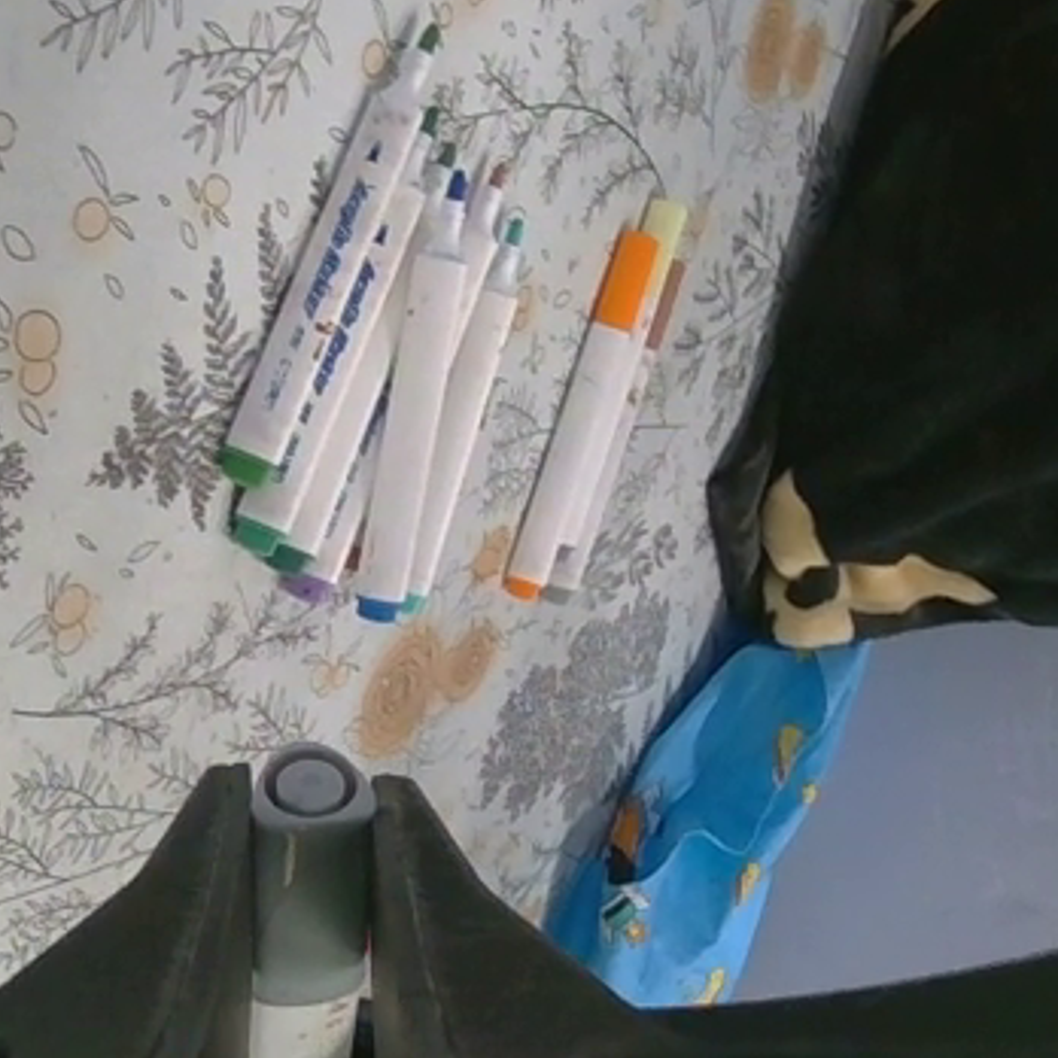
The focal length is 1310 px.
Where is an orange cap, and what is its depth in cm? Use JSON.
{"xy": [633, 256], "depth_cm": 41.6}
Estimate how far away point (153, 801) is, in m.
0.33
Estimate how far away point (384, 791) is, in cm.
13.4
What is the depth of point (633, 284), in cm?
41.7
